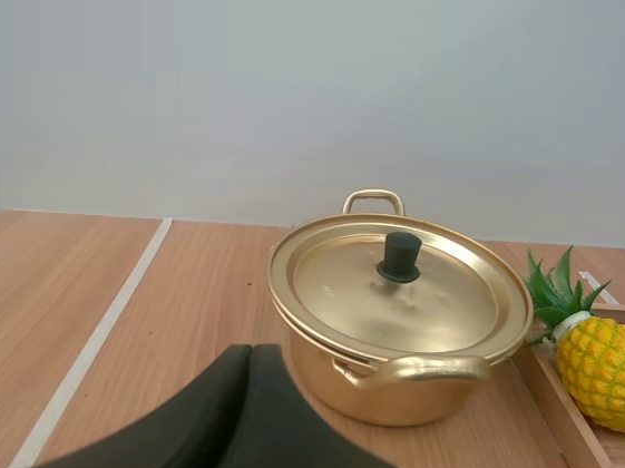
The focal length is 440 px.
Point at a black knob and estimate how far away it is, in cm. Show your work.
Pixel: (399, 255)
Edge pixels: (397, 282), (401, 232)
Apparent size = sqrt((401 - 397)^2 + (282 - 232)^2) = 50 px
Physical size ≈ 3.3 cm
Depth = focal length * physical size / apparent size = 440 * 3.3 / 50 = 29.0 cm
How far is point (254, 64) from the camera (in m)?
0.405
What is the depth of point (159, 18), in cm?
38.5
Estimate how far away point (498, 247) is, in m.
0.487
